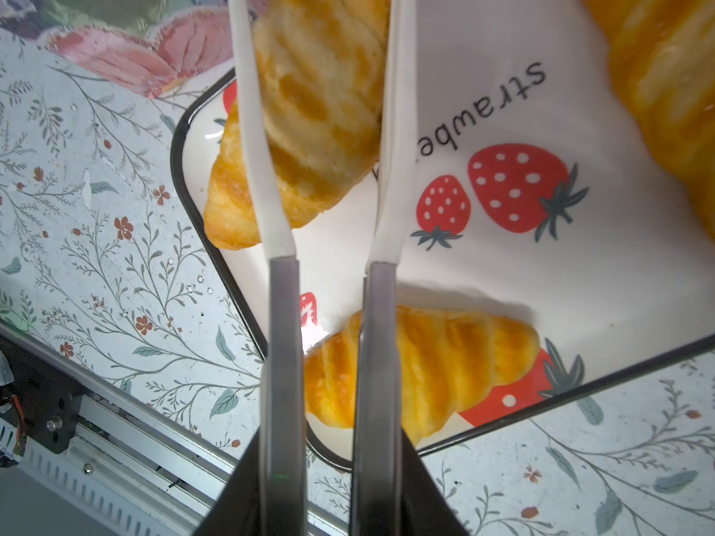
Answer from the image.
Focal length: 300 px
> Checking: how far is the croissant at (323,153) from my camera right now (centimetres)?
Approximately 10.8 centimetres.
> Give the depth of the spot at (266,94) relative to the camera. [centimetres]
Somewhere near 9.5 centimetres.
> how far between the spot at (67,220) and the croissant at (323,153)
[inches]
Approximately 10.8 inches.
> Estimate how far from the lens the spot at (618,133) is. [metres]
Its depth is about 0.175 metres.
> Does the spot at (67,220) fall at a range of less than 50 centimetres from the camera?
yes
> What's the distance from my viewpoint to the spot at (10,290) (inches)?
10.1 inches.
